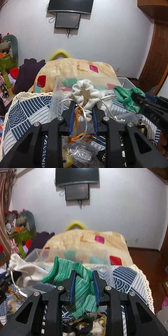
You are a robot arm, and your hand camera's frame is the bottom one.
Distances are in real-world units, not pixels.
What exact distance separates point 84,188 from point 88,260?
49.53 inches

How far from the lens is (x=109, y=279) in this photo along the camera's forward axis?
14.4 cm

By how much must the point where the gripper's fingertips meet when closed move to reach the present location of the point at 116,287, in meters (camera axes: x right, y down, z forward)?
(0.083, 0.051, 0.049)

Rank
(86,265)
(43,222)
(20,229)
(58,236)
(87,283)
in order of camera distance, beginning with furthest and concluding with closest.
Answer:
1. (43,222)
2. (20,229)
3. (58,236)
4. (86,265)
5. (87,283)

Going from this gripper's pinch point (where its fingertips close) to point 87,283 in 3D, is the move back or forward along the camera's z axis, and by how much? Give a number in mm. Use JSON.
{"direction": "back", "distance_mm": 26}

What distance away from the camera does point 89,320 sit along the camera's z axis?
0.363ft

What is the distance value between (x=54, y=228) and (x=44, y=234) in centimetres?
74.1

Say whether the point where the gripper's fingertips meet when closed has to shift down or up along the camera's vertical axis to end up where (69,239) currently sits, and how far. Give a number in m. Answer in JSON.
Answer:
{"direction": "up", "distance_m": 0.141}

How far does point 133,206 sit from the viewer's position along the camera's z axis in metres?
1.08

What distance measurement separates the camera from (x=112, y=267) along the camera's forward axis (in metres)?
0.24

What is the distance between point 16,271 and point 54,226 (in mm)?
1524

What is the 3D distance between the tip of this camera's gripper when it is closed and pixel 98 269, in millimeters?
141

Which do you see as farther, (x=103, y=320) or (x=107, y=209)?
(x=107, y=209)

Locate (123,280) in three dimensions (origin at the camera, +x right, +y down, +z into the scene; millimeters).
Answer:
(106, 76, 188)

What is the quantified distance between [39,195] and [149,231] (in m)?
2.39

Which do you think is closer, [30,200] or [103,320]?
[103,320]

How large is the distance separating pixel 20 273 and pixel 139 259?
1723mm

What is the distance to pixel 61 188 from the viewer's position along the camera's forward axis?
3.371 feet

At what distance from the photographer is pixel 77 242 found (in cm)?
61.1

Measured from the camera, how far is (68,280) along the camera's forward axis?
3.53 inches

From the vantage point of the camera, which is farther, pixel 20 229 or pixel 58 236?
pixel 20 229

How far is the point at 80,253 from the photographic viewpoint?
0.829ft

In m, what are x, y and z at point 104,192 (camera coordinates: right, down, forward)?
(0.337, -0.993, 1.039)

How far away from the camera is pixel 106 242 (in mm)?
641

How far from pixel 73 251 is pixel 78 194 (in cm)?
121.4

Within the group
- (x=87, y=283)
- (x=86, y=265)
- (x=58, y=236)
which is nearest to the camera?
(x=87, y=283)

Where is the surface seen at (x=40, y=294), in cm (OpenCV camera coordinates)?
(-4.3, 4.2, 6.3)
